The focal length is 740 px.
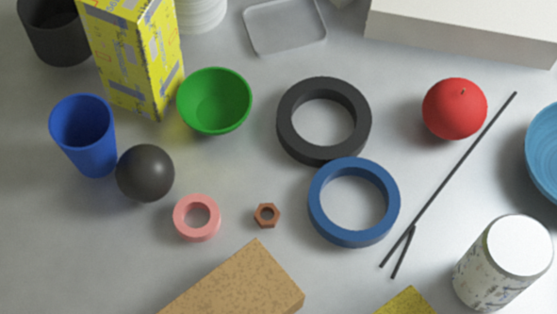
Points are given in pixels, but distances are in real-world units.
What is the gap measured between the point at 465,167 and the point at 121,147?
401 millimetres

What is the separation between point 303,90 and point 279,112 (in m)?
0.041

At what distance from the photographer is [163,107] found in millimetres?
874

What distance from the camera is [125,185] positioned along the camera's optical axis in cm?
79.2

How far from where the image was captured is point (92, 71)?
914mm

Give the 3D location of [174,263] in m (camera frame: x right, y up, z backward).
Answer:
(-0.114, -0.117, -0.809)

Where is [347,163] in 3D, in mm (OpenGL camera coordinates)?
(77, -7, -844)

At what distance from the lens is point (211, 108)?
0.891 meters

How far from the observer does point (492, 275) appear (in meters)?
0.710

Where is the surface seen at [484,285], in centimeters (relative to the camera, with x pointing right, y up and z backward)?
(19.9, -12.4, -73.5)

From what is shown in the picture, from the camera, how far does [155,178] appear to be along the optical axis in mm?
790

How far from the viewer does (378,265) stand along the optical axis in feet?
2.683

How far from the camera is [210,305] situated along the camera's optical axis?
74.1 centimetres

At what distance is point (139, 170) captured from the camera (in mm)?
786
